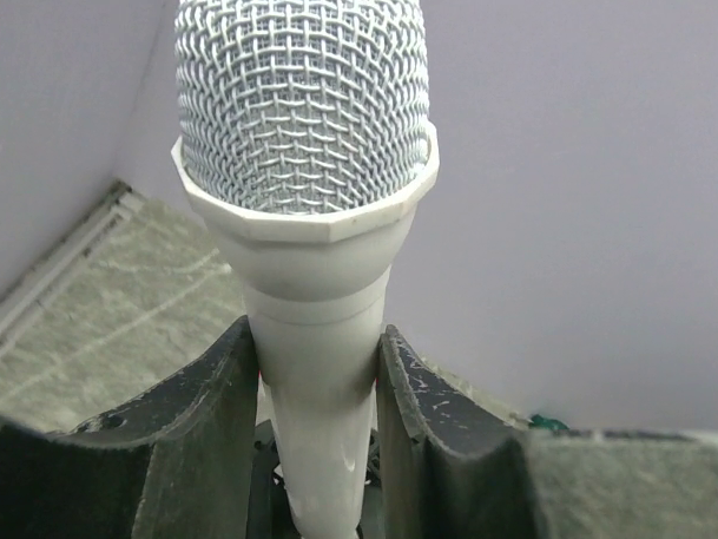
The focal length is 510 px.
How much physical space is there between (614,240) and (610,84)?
7.00 inches

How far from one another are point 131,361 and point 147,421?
0.50 meters

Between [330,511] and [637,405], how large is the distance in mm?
695

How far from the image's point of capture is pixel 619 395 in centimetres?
72.4

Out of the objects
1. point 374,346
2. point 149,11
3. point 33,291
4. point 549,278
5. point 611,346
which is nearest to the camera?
point 374,346

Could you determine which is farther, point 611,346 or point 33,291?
point 611,346

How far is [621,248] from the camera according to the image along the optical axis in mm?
569

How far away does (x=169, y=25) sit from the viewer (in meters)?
0.53

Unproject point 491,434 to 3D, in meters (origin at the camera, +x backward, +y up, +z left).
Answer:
(-0.072, -0.023, -0.019)

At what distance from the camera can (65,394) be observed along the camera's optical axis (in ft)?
1.55

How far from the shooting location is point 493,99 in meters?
0.50

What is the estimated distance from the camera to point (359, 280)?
10.2 cm

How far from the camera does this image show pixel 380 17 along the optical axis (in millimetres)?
79

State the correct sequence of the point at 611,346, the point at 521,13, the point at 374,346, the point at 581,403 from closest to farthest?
the point at 374,346 < the point at 521,13 < the point at 611,346 < the point at 581,403

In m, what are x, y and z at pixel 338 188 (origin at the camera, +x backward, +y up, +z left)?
(-0.086, 0.014, 0.003)

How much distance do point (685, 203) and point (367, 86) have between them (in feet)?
1.80

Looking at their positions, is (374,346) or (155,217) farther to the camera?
(155,217)

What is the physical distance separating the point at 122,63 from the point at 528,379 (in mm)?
651

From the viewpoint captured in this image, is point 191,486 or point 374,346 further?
point 374,346

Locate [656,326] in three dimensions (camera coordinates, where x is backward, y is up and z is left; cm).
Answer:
(-63.1, -7.0, -36.4)

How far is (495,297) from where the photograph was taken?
0.66 m

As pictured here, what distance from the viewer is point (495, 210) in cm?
57.5
